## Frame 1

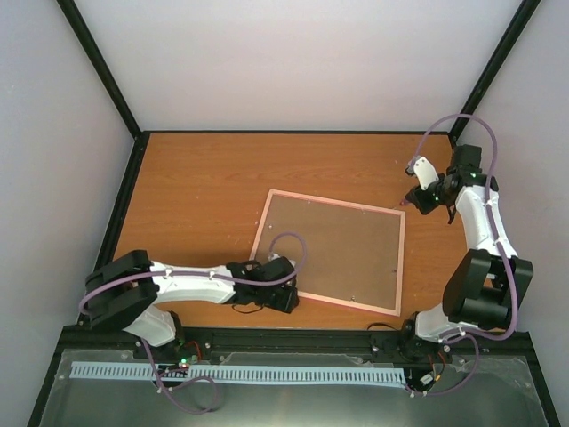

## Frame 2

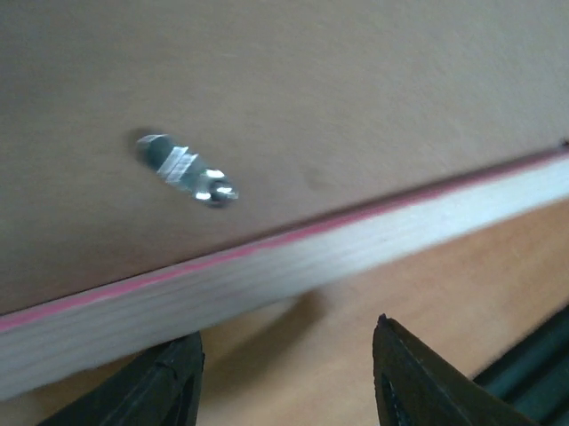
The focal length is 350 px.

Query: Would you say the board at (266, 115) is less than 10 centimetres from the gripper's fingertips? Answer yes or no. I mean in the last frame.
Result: yes
